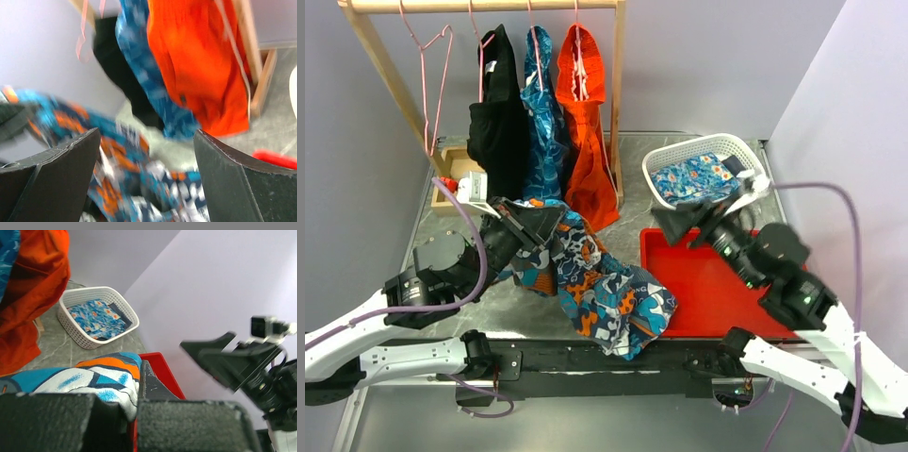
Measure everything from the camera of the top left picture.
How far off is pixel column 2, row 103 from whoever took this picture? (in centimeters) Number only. 23.9
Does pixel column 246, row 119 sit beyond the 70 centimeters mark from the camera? no
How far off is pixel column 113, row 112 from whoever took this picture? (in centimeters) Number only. 94.1
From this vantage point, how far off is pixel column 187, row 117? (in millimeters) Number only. 571
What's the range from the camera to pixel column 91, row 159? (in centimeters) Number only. 12.8
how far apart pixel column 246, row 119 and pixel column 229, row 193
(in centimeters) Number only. 48.4
